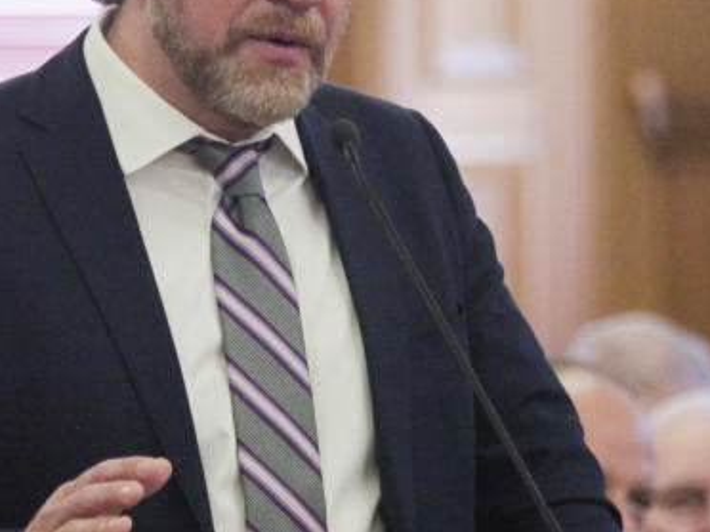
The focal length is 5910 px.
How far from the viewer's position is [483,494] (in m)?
5.70

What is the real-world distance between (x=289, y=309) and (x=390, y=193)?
10.5 inches

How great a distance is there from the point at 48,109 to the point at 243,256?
0.82 ft

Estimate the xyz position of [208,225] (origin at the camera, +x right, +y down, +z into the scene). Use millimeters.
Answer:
(-138, -38, 5595)

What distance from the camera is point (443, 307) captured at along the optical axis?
5593 millimetres

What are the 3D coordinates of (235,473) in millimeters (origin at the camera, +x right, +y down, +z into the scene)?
(-108, 188, 5353)

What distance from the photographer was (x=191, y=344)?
5.45 meters

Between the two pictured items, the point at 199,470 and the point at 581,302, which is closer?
the point at 199,470

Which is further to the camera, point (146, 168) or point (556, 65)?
point (556, 65)

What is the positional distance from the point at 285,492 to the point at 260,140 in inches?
18.3

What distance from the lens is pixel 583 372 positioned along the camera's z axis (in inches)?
401

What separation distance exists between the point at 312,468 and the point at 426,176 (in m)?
0.52

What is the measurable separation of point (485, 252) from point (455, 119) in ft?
30.7

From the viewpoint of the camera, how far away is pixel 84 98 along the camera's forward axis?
5669 mm

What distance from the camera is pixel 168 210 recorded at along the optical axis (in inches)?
221

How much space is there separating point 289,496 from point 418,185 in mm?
529

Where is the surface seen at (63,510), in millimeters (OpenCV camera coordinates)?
(-226, 190, 4601)

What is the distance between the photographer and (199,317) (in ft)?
18.0

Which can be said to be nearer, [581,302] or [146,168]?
[146,168]

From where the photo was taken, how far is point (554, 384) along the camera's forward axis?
5.76 m

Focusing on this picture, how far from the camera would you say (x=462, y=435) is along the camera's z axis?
5.58 m
